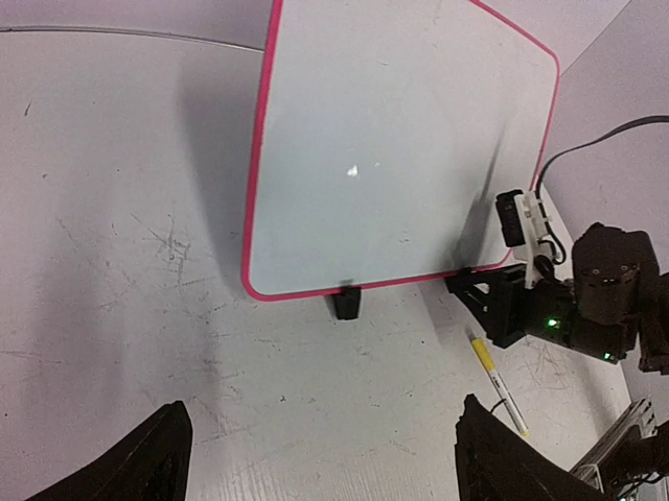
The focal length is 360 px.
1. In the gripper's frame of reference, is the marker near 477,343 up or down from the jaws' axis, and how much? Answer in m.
0.18 meters down
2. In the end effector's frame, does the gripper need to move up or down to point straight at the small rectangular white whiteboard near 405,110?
up
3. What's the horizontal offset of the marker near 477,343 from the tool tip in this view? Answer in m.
0.17 meters right
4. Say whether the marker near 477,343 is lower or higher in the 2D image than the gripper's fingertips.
higher
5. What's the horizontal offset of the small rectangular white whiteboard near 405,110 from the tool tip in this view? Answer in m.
0.06 meters right
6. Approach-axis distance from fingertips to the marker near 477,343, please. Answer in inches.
9 inches
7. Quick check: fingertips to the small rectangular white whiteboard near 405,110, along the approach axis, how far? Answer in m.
0.22 meters
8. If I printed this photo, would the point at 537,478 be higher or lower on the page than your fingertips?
lower
